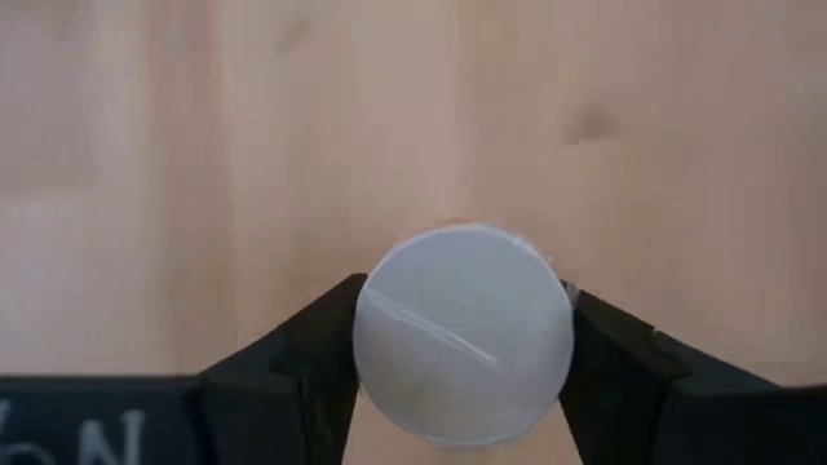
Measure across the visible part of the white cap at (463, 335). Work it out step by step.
Real size: about 4.2 cm
Endpoints: (353, 335), (573, 335)
Apparent size = 573 - 353 = 220 px
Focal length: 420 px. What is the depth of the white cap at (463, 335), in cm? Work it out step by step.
Distance from the camera = focal length * real size / apparent size = 420 * 4.2 / 220 = 8.0 cm
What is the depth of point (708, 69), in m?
0.176
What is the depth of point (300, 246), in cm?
15.7
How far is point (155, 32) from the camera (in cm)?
15.7
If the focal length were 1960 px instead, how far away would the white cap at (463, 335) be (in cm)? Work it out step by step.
Distance from the camera = focal length * real size / apparent size = 1960 * 4.2 / 220 = 37.4 cm
